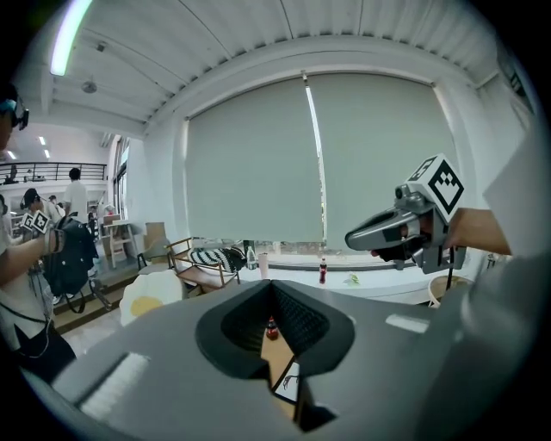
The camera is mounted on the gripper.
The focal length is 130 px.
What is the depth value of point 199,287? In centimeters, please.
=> approximately 146.1 cm
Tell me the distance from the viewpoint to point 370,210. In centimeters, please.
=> approximately 102.6 cm
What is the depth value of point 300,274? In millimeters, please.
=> approximately 1302 mm
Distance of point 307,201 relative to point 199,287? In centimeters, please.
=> approximately 171.0 cm
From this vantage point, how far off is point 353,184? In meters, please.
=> approximately 1.046 m
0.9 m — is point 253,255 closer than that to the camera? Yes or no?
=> no
